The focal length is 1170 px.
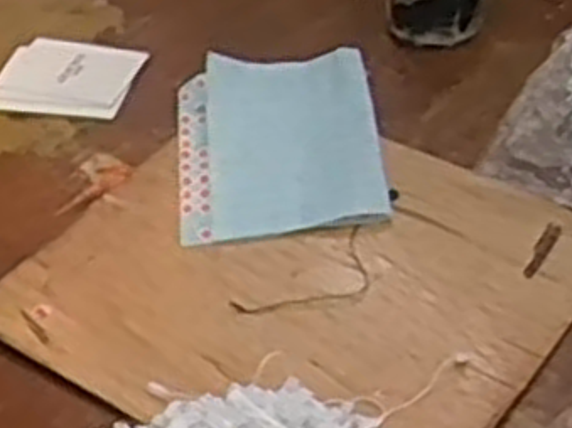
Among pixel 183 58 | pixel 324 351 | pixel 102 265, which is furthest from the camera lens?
pixel 183 58

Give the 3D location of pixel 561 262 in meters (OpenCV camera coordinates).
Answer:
(0.154, 0.027, 0.650)

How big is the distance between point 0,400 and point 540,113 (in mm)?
355

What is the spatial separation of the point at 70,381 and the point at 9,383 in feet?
0.110

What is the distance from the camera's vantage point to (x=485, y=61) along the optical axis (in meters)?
0.794

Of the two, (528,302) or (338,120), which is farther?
(338,120)

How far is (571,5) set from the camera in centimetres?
82.8

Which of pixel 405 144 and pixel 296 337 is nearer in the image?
pixel 296 337

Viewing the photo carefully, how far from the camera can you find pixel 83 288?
0.667 metres

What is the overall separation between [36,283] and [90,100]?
16.9 centimetres

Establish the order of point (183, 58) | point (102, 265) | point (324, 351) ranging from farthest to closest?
point (183, 58) → point (102, 265) → point (324, 351)

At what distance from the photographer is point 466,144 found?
0.736 metres

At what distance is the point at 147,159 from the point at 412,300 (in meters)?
0.209

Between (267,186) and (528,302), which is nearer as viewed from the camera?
(528,302)

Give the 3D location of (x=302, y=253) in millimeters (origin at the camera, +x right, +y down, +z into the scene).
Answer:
(10, 23, 670)

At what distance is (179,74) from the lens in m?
0.822

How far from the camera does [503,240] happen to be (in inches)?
26.12

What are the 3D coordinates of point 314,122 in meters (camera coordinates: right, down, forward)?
(0.018, -0.058, 0.743)

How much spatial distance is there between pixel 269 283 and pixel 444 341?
106 mm

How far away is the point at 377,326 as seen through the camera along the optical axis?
24.63 inches

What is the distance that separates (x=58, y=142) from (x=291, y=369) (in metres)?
0.253

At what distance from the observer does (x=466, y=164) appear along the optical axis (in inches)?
28.47

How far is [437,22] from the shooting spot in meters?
0.796
